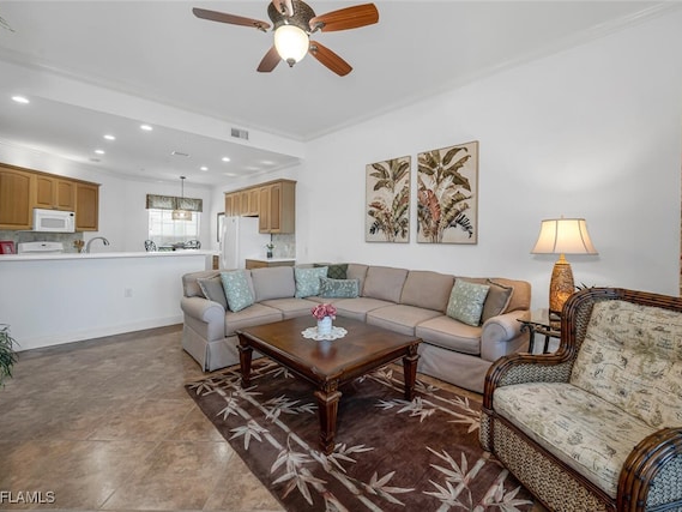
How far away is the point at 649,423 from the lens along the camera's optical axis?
1391 millimetres

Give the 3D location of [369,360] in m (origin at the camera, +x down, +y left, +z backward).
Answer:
(0.72, -0.20, -2.12)

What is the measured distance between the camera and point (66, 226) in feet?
19.1

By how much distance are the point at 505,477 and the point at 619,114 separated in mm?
2865

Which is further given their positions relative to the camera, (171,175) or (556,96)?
(171,175)

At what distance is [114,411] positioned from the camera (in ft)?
7.77

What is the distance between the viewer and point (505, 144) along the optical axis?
3113mm

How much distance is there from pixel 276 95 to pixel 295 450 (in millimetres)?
3716

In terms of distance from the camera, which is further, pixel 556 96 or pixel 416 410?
pixel 556 96

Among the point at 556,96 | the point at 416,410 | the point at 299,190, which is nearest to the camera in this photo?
the point at 416,410

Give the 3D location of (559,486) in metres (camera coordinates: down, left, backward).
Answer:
(1.03, -0.98, -1.32)

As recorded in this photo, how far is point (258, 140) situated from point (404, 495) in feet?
15.9

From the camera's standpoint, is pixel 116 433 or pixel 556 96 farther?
pixel 556 96

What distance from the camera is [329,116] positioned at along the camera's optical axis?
4483 mm

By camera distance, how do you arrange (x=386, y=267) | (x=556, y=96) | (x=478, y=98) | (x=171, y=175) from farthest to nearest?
1. (x=171, y=175)
2. (x=386, y=267)
3. (x=478, y=98)
4. (x=556, y=96)

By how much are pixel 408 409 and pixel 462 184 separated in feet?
7.99

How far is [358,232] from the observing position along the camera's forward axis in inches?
185

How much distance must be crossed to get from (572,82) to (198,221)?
8396mm

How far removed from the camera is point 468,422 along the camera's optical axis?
2.16 metres

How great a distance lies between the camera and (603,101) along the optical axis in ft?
8.18

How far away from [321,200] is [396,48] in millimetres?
2834

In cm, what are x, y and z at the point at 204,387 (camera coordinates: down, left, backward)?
(114, 117, -272)

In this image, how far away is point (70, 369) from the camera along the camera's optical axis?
3098mm
